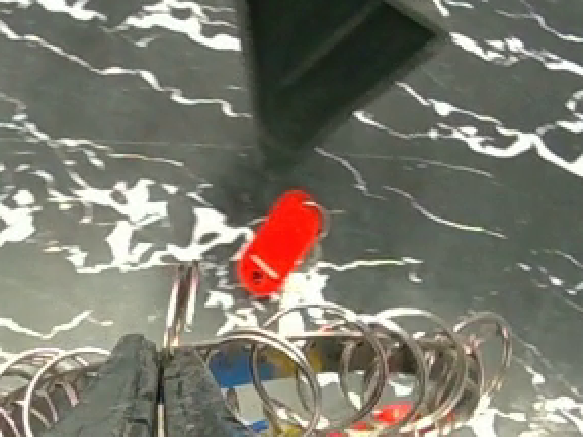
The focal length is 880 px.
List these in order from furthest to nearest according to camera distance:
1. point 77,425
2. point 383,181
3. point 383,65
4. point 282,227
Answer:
point 383,181, point 282,227, point 383,65, point 77,425

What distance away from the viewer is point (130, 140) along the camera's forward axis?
0.391m

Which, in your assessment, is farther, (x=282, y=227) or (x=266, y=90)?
(x=282, y=227)

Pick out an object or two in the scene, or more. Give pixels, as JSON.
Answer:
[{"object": "keyring", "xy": [337, 365]}]

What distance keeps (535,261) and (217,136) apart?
14.6 cm

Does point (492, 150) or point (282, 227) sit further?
point (492, 150)

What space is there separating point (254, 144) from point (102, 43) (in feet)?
0.299

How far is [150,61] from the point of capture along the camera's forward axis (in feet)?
1.350

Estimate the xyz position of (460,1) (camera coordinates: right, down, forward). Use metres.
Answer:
(0.081, -0.106, 0.446)

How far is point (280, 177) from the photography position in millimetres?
389

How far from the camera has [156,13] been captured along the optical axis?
42.6 cm

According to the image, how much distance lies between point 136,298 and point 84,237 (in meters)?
0.036

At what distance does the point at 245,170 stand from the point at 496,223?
4.31 inches

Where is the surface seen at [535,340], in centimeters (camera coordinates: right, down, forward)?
(9.6, 4.9, 36.5)

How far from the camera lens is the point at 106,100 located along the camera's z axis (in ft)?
1.309

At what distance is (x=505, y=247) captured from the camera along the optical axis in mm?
384

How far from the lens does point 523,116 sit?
1.366ft

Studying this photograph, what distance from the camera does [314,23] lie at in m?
0.269
